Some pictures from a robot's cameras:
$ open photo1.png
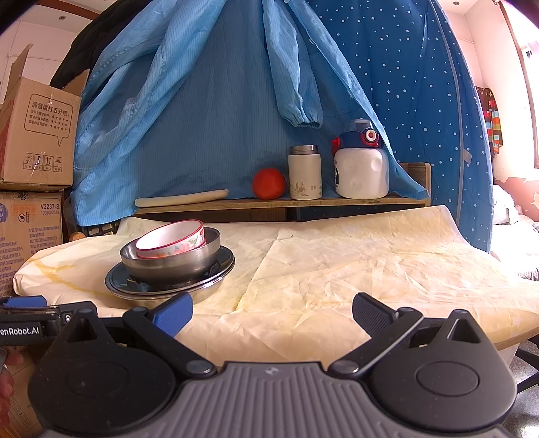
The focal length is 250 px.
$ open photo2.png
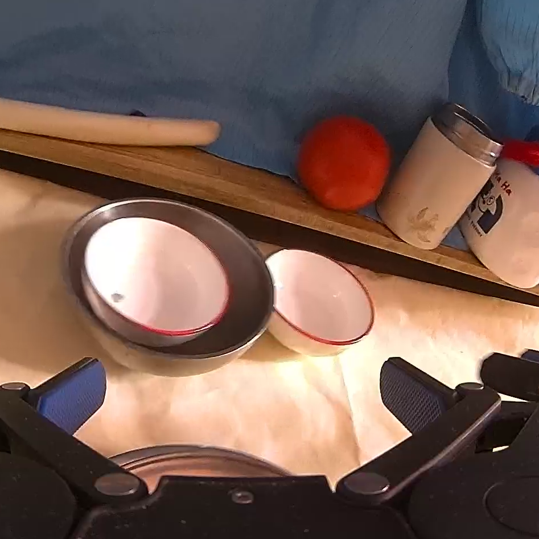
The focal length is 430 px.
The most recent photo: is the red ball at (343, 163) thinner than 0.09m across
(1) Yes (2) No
(1)
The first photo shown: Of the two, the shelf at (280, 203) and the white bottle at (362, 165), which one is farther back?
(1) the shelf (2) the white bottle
(1)
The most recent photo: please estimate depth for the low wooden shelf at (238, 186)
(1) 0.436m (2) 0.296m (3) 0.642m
(2)
